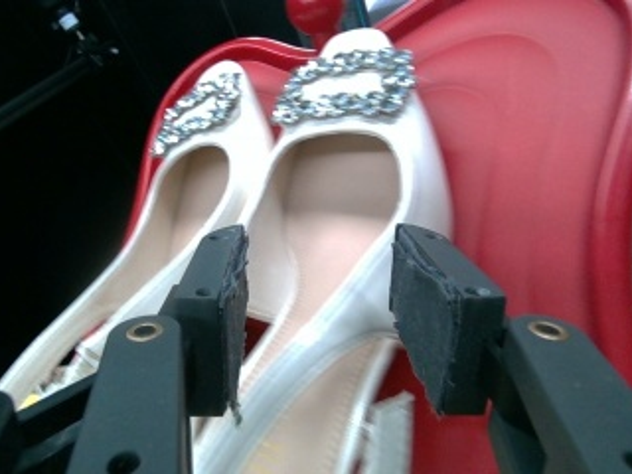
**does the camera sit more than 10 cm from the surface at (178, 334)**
nope

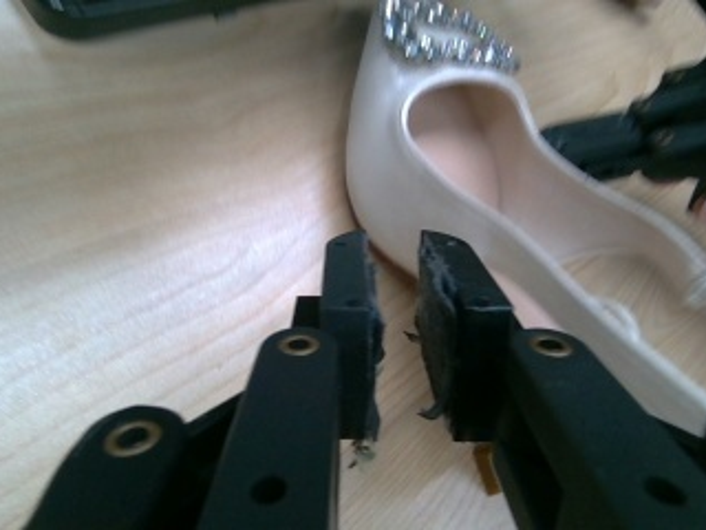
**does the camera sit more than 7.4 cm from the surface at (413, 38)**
yep

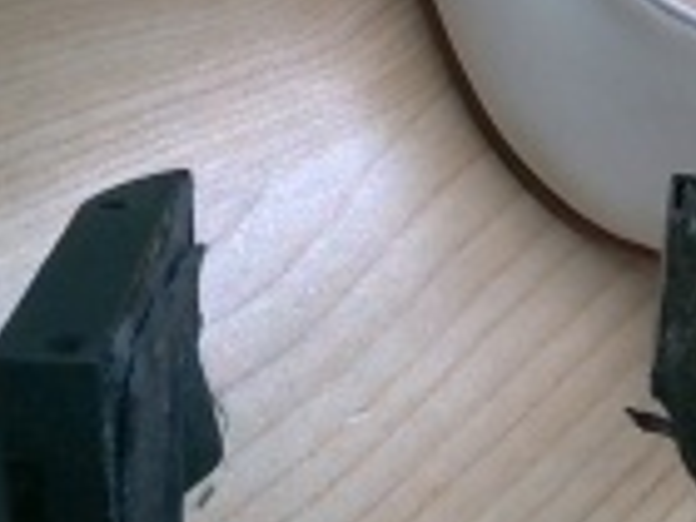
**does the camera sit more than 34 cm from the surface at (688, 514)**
nope

